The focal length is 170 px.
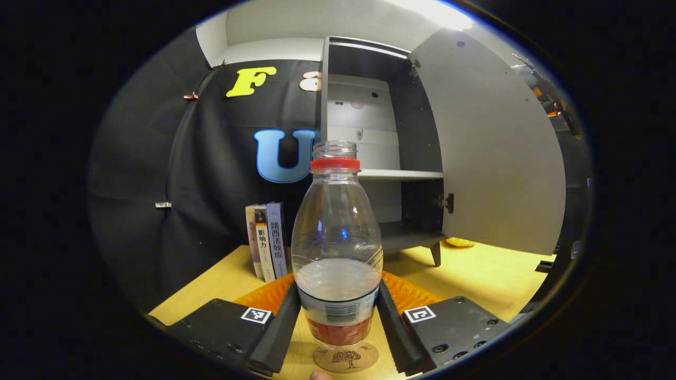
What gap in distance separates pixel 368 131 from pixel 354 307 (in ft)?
2.352

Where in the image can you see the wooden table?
[486, 279]

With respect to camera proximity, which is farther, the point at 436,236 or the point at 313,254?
the point at 436,236

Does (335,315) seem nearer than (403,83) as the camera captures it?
Yes

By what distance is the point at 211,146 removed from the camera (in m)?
0.684

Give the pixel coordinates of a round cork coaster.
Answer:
(346, 358)

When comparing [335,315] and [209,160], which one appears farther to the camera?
[209,160]

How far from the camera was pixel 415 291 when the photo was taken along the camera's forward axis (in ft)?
0.286

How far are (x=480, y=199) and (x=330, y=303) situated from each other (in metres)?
0.412

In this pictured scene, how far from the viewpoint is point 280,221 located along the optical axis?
41.9 cm

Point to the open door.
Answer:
(500,155)

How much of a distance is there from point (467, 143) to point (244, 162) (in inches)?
35.36

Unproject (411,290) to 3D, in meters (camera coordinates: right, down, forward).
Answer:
(0.051, 0.078, 0.089)

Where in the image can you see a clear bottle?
(337, 243)

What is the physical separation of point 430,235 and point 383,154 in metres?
0.429

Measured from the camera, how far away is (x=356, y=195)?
0.098 meters

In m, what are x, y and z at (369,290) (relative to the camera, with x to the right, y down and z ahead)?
(0.020, 0.070, 0.088)

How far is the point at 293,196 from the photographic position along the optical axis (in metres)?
0.800

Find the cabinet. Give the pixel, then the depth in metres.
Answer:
(377,142), 0.688 metres

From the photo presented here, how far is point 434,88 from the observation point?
39.3cm

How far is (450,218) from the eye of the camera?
1.309ft

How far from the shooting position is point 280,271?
42.5 centimetres
